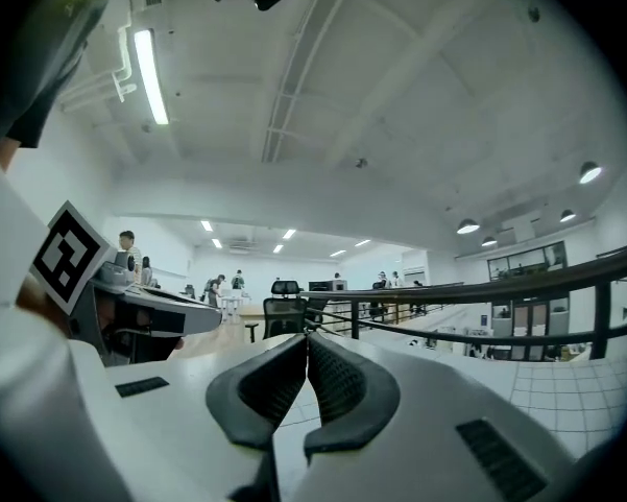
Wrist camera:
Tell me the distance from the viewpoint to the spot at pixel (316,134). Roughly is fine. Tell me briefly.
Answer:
I'd say 2.4 m.
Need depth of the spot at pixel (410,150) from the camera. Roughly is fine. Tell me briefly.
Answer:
Its depth is about 2.6 m.
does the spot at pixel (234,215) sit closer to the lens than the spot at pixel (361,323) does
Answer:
Nope.
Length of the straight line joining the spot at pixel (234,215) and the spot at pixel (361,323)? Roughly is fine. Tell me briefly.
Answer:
They're about 2.4 m apart.
